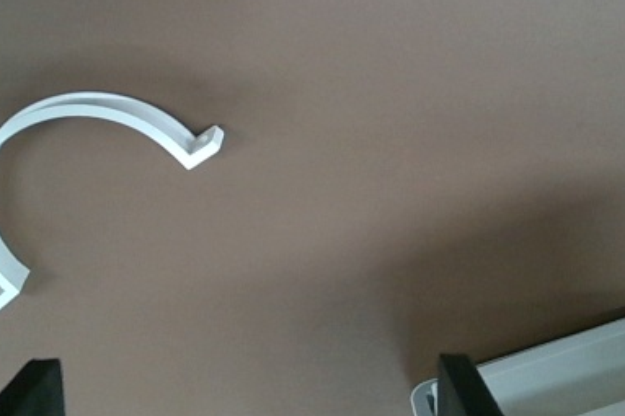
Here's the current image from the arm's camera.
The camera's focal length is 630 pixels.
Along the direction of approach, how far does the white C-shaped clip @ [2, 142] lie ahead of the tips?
223 millimeters
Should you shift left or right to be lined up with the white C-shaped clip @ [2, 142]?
Left
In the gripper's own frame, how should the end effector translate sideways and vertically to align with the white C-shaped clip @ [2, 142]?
Left: 167 millimeters, up: 35 millimeters
